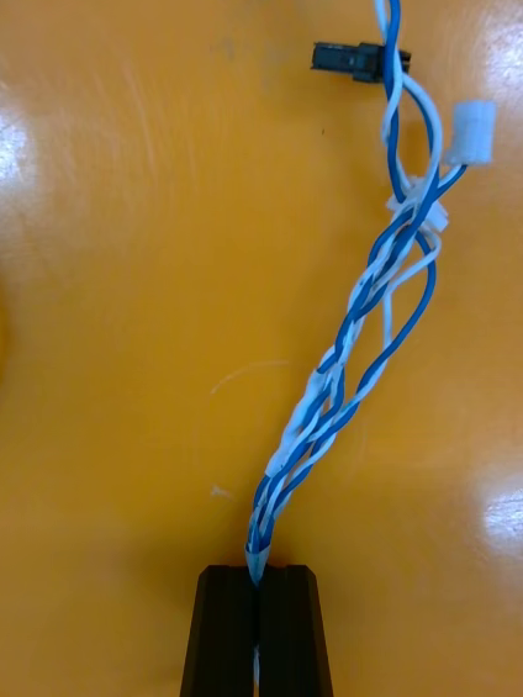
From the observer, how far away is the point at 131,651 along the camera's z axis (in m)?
0.110

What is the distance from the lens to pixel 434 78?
73 millimetres

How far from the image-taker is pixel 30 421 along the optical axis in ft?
0.298

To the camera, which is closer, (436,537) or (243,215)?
(243,215)

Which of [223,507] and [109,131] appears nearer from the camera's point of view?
[109,131]

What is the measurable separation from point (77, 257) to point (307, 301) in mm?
40

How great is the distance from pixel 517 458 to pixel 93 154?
0.094 meters

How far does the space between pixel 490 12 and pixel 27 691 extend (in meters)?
0.164

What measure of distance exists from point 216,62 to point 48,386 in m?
0.062

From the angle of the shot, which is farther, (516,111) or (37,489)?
(37,489)

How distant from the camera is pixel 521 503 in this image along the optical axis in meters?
0.098

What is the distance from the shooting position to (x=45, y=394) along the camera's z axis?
8.9 cm

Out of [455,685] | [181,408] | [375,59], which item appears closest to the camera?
[375,59]

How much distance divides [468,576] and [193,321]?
0.080 meters

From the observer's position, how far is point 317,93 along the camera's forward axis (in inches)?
2.89

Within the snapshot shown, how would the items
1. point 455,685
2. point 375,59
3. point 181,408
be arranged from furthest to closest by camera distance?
point 455,685 → point 181,408 → point 375,59

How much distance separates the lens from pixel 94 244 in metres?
0.080

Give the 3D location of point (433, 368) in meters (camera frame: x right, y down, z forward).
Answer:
(0.031, 0.004, 0.088)

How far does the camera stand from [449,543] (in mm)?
101

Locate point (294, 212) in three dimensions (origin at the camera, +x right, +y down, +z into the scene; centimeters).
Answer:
(0.5, -2.2, 7.9)

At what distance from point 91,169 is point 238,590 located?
0.080 metres

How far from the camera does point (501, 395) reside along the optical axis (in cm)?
9.0

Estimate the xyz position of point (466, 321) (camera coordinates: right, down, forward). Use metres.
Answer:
(0.036, -0.005, 0.086)
